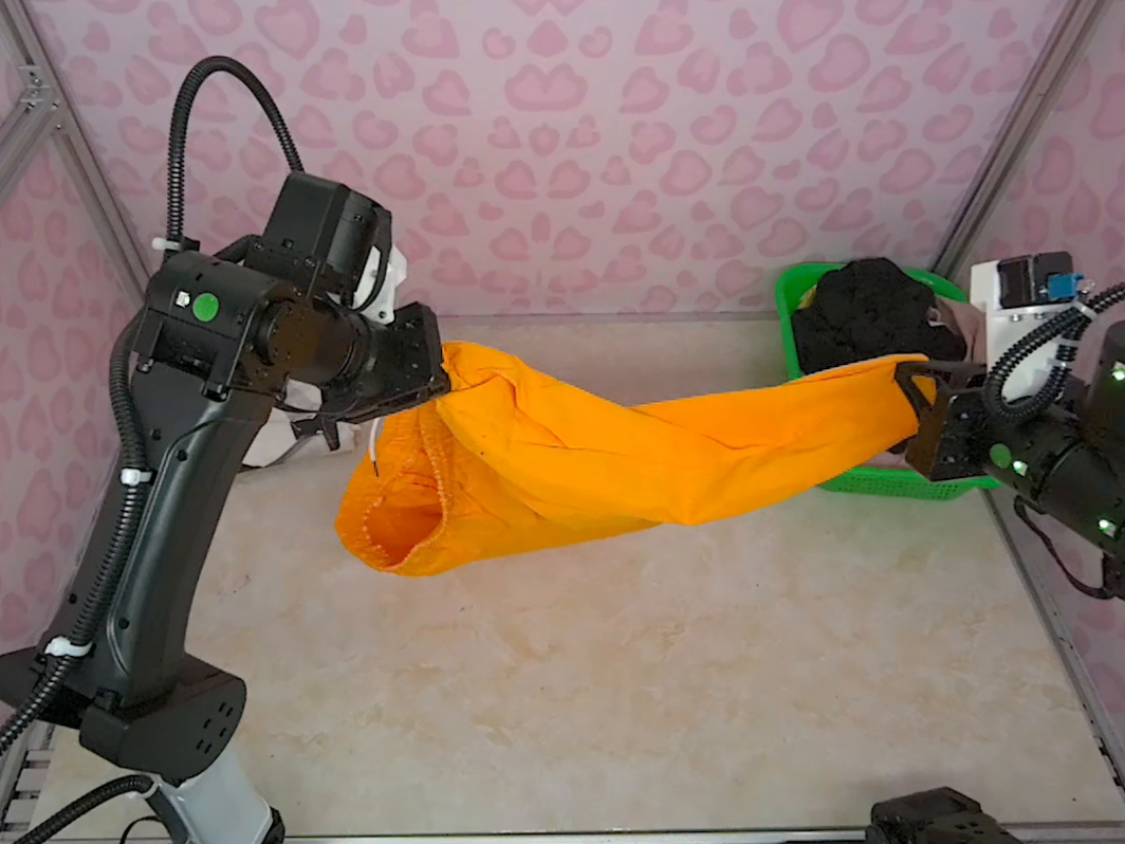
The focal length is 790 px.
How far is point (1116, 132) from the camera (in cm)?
87.9
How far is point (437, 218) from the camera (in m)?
1.127
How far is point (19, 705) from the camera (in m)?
0.421
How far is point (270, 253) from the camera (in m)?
0.481
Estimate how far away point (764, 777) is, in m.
0.818
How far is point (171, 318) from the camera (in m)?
0.425
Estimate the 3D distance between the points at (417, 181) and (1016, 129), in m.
0.769
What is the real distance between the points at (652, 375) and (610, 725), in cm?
53.1
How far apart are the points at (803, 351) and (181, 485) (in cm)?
87.2
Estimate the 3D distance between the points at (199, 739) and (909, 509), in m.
0.889
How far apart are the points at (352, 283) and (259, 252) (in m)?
0.059
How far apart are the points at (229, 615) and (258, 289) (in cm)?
63.2
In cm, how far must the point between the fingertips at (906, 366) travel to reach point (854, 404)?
6.1
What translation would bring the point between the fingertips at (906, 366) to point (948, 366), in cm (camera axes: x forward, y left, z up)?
-6.3, 0.4, -0.2
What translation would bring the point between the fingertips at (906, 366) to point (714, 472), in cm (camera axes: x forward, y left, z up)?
9.0, 12.1, -8.9
